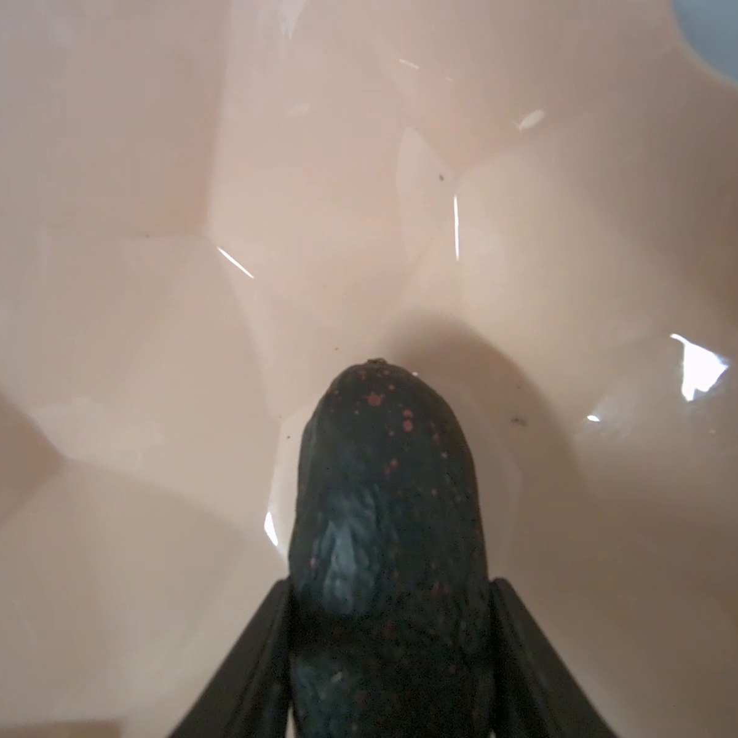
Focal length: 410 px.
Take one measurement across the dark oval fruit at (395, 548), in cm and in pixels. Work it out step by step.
Physical span: about 3.9 cm
Opposite edges: (289, 550), (484, 547)
Span in pixels = sqrt((484 - 289)^2 + (550 - 547)^2) = 195 px
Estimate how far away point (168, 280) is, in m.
0.12
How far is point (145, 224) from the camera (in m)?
0.12
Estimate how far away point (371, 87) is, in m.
0.11
